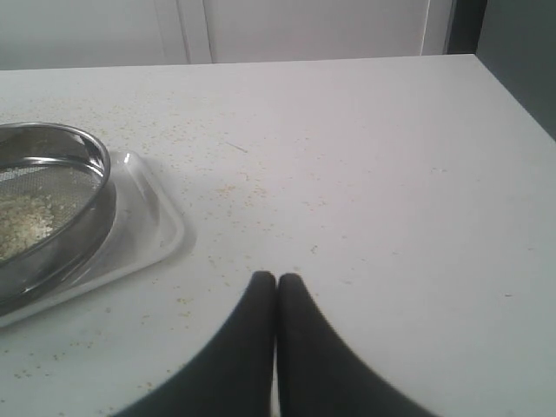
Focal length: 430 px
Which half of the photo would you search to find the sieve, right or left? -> left
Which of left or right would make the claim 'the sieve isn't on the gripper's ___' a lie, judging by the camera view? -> left
